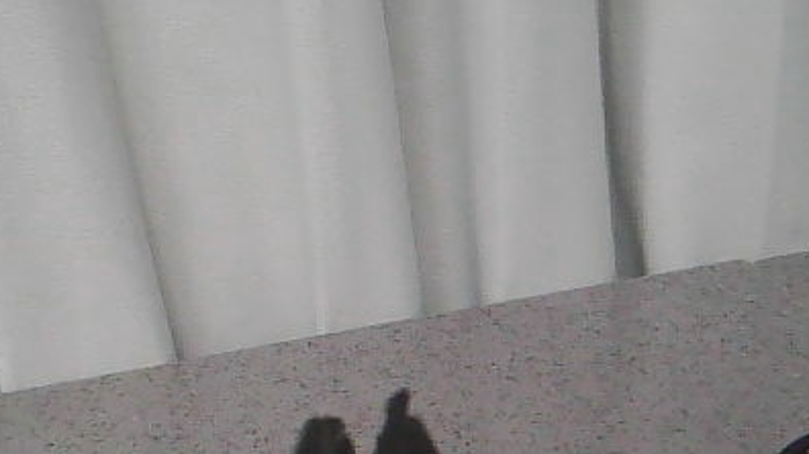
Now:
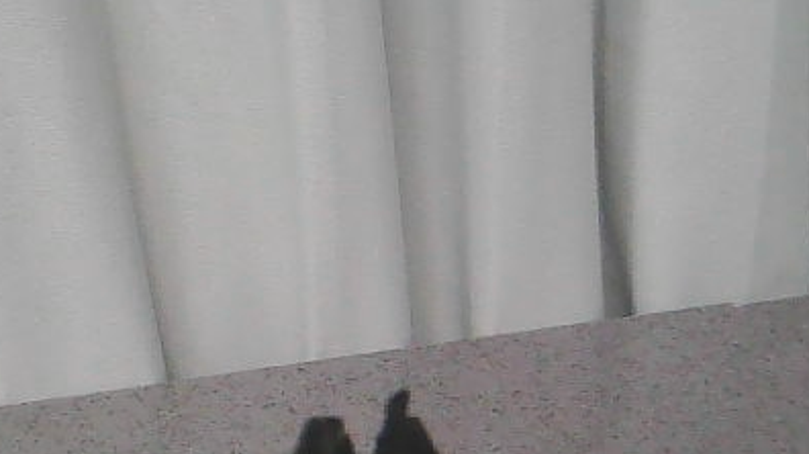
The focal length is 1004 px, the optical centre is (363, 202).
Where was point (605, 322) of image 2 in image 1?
[618, 283]
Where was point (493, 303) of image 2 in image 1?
[504, 269]
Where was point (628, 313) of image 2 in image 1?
[640, 273]
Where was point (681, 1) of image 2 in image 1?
out of view
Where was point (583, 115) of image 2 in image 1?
[588, 75]
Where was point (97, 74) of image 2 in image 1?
[90, 53]
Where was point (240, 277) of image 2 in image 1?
[245, 253]
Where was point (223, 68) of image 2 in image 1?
[219, 42]
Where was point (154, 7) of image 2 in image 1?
out of view
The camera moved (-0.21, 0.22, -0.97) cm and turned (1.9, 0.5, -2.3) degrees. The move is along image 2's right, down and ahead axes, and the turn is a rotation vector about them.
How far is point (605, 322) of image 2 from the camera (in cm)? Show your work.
Match in image 1: (618, 283)
Lens distortion: small
With the camera's turn undone = (618, 283) rotated by (-1.9, -0.5, 2.3) degrees = (605, 326)
Shift in y = 326 - 322 = 4 px, too small to triangulate
Depth: about 67.5 cm
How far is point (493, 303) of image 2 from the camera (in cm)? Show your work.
Match in image 1: (504, 269)
Lens distortion: small
With the camera's turn undone = (504, 269) rotated by (-1.9, -0.5, 2.3) degrees = (492, 308)
Shift in y = 308 - 303 = 5 px, too small to triangulate
Depth: about 65.8 cm
